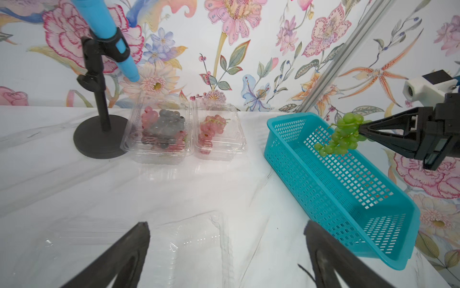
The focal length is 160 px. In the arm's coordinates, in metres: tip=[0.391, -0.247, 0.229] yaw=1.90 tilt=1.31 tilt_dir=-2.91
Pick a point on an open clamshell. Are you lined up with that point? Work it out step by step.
Open clamshell: pixel (174, 244)
Where the gripper would land, going straight down: (178, 287)
Gap right in the picture ≈ -0.018 m
Gap up in the picture ≈ 0.050 m
Picture right, in the arm's axes = (cos(yaw), sin(yaw)) = (cos(1.90), sin(1.90)) = (-0.323, 0.946)
Picture up, in the arm's axes = (-sin(yaw), cos(yaw)) = (-0.946, -0.323)
Move = gap right * picture right + gap up * picture up = -0.018 * (-0.323, 0.946) + 0.050 * (-0.946, -0.323) = (-0.041, -0.033) m
New position = tip + move = (0.391, -0.247) + (-0.041, -0.033) = (0.350, -0.280) m
Length of the move = sqrt((-0.041)^2 + (-0.033)^2) = 0.053 m
Lined up (within 0.02 m)? 0.053 >= 0.02, so no
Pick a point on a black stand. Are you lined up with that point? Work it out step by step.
Black stand: pixel (100, 139)
Where the gripper would land, going straight down: (178, 287)
Gap right in the picture ≈ -0.204 m
Gap up in the picture ≈ 0.205 m
Picture right, in the arm's axes = (cos(yaw), sin(yaw)) = (cos(1.90), sin(1.90)) = (-0.323, 0.946)
Picture up, in the arm's axes = (-sin(yaw), cos(yaw)) = (-0.946, -0.323)
Move = gap right * picture right + gap up * picture up = -0.204 * (-0.323, 0.946) + 0.205 * (-0.946, -0.323) = (-0.128, -0.259) m
New position = tip + move = (0.391, -0.247) + (-0.128, -0.259) = (0.263, -0.506) m
Length of the move = sqrt((-0.128)^2 + (-0.259)^2) = 0.289 m
Lined up (within 0.02 m)? 0.289 >= 0.02, so no
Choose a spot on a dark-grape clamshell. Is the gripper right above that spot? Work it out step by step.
Dark-grape clamshell: pixel (159, 131)
Where the gripper would land, going straight down: (178, 287)
Gap right in the picture ≈ -0.092 m
Gap up in the picture ≈ 0.209 m
Picture right, in the arm's axes = (cos(yaw), sin(yaw)) = (cos(1.90), sin(1.90)) = (-0.323, 0.946)
Picture up, in the arm's axes = (-sin(yaw), cos(yaw)) = (-0.946, -0.323)
Move = gap right * picture right + gap up * picture up = -0.092 * (-0.323, 0.946) + 0.209 * (-0.946, -0.323) = (-0.168, -0.155) m
New position = tip + move = (0.391, -0.247) + (-0.168, -0.155) = (0.223, -0.402) m
Length of the move = sqrt((-0.168)^2 + (-0.155)^2) = 0.229 m
Lined up (within 0.02 m)? 0.229 >= 0.02, so no
